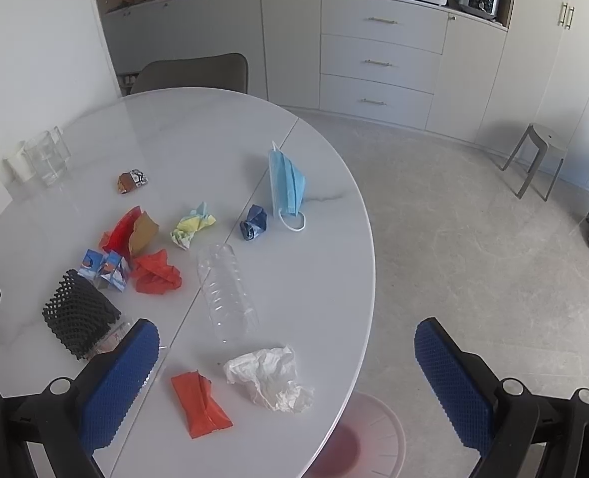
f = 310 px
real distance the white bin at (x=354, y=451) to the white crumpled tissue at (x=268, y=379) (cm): 46
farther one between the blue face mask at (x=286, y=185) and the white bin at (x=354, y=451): white bin
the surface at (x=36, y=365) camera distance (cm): 33
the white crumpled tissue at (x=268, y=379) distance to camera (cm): 34
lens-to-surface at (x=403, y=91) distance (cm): 183
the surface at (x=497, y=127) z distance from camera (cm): 173
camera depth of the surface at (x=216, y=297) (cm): 43
